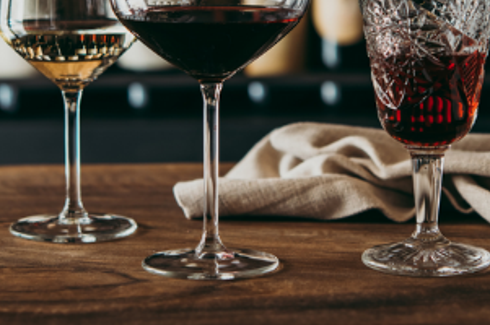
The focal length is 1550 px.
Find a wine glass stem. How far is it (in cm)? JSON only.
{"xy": [210, 169], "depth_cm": 86.5}
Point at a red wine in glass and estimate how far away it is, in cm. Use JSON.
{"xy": [212, 36], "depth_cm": 87.1}
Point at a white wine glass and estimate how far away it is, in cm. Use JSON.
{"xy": [65, 20], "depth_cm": 96.2}
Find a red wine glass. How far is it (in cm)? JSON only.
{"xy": [209, 5], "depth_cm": 86.3}
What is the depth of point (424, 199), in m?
0.88
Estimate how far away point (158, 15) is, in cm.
86.9
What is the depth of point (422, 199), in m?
0.88
